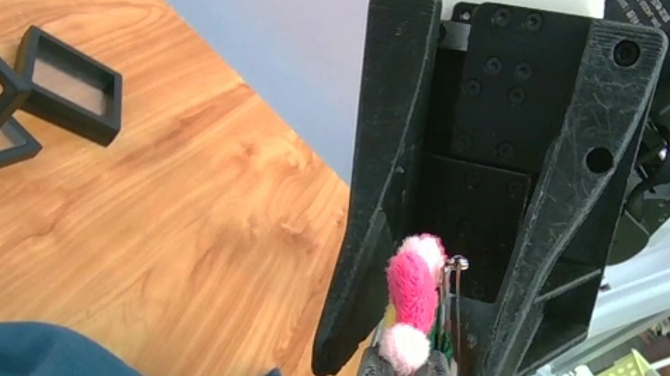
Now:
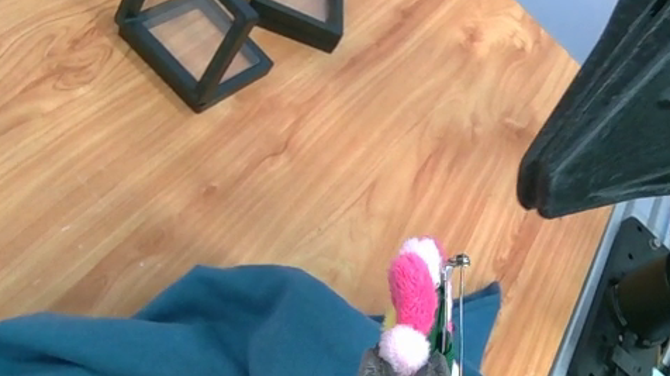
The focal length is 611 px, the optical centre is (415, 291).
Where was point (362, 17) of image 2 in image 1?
[140, 120]
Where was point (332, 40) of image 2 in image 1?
[109, 134]
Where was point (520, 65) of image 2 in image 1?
[294, 180]
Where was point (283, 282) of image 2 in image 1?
[50, 337]
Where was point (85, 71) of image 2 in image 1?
out of view
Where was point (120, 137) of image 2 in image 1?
out of view
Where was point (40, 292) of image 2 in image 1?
out of view
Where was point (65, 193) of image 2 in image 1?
out of view
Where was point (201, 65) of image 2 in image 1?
out of view
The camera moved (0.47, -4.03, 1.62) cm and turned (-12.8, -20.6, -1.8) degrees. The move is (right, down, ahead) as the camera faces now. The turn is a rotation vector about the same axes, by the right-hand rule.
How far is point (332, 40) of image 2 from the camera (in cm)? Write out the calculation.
In image 1: (109, 134)
Lens distortion: small
Corrected for the turn = (109, 134) rotated by (12.8, 20.6, 1.8) degrees = (344, -4)
Disparity in y = -4 - 40 = -44 px
Pixels from centre = -4 - 291 = -295 px
Depth = (focal length × move down - pixels from centre × move ahead) / disparity = (611 × (-4.03) - (-295) × 1.62) / (-44) = (-2462.33 - (-477.9)) / (-44) = -1984.43 / (-44) = 45.1 cm
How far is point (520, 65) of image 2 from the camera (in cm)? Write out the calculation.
In image 1: (294, 180)
Lens distortion: small
Corrected for the turn = (294, 180) rotated by (12.8, 20.6, 1.8) degrees = (522, 30)
Disparity in y = 30 - 65 = -35 px
Pixels from centre = 30 - 291 = -261 px
Depth = (focal length × move down - pixels from centre × move ahead) / disparity = (611 × (-4.03) - (-261) × 1.62) / (-35) = (-2462.33 - (-422.82)) / (-35) = -2039.51 / (-35) = 58.3 cm
